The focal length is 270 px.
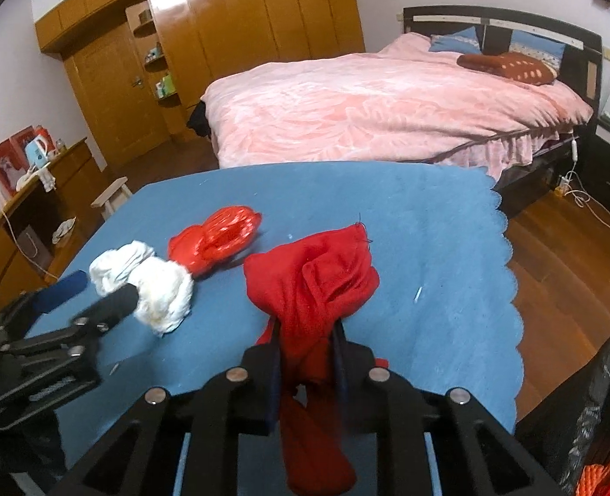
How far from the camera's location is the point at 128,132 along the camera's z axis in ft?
8.623

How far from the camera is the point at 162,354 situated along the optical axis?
0.581 feet

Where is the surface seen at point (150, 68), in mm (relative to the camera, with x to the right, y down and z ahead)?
(-1716, -2019, 2088)

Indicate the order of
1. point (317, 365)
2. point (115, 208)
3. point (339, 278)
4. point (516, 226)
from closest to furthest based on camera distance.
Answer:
point (317, 365) < point (339, 278) < point (516, 226) < point (115, 208)

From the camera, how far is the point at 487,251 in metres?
0.187

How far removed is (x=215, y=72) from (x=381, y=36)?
6.264 ft

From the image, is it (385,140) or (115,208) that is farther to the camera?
(115,208)

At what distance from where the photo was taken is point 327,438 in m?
0.083

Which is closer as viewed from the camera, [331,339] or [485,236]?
[331,339]

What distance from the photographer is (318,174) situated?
0.322m

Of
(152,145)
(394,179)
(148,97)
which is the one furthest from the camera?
(152,145)

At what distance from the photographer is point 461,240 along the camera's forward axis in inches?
7.88

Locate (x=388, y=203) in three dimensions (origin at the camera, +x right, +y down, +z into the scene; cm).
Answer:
(8.3, -4.5, 25.3)

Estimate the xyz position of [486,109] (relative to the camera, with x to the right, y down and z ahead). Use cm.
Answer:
(49.7, -38.8, 53.5)

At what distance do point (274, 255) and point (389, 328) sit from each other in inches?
3.49

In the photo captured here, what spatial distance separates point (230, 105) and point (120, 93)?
3.129 m

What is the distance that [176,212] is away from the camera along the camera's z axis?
1.100 ft

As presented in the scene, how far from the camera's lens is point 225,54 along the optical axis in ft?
7.143

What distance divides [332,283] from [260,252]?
0.130 m

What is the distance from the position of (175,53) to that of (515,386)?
3.151m

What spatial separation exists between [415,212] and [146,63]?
10.541 feet

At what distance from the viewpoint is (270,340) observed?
9.6 centimetres

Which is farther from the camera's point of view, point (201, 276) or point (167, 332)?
point (201, 276)
